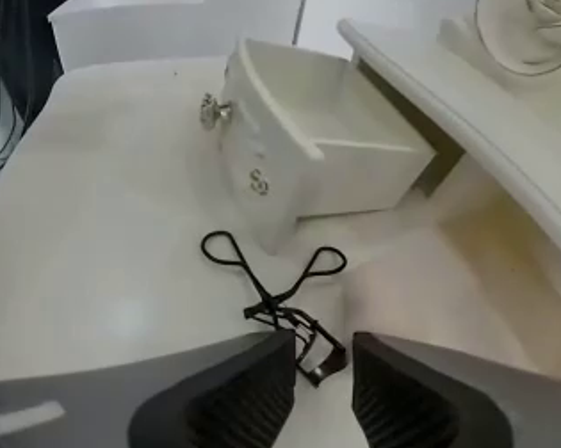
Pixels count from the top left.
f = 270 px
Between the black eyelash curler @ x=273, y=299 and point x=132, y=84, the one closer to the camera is the black eyelash curler @ x=273, y=299.
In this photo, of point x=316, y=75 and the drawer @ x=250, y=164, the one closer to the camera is the drawer @ x=250, y=164.
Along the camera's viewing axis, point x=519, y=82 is 158mm out.
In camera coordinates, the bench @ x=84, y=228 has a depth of 157mm.
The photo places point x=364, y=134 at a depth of 211mm.
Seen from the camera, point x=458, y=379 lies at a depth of 66mm.
